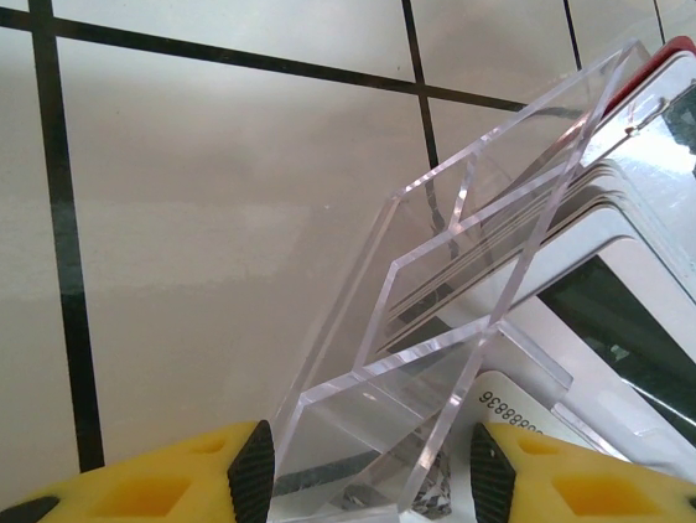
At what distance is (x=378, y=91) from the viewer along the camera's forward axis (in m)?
0.143

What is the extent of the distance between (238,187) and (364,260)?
0.125 ft

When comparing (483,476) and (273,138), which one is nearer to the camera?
(483,476)

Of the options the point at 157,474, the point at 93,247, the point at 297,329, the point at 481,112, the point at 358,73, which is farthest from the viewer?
the point at 481,112

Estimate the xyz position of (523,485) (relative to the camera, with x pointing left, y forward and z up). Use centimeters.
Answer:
(-2.4, 6.5, -3.1)

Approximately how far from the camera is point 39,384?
0.284 ft

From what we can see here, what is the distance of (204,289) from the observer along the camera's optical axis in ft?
0.346

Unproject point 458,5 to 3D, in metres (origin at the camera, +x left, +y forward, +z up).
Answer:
(-0.039, 0.171, 0.090)

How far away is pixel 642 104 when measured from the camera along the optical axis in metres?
0.090

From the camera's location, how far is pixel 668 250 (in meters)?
0.087

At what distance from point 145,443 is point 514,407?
0.230 ft

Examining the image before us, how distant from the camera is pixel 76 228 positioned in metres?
0.094

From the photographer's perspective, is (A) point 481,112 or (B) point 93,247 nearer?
(B) point 93,247

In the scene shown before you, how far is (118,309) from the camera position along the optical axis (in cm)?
9.5

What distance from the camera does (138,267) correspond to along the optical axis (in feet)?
0.324

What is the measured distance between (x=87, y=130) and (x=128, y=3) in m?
0.031

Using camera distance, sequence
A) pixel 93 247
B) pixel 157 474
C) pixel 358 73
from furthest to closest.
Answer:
pixel 358 73 → pixel 93 247 → pixel 157 474

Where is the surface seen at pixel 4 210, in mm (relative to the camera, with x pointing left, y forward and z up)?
(61, 88, 9)

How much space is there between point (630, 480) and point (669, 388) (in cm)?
3.9

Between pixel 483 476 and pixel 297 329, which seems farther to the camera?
pixel 297 329

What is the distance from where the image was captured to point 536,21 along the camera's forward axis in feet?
0.650

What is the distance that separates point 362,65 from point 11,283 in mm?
102
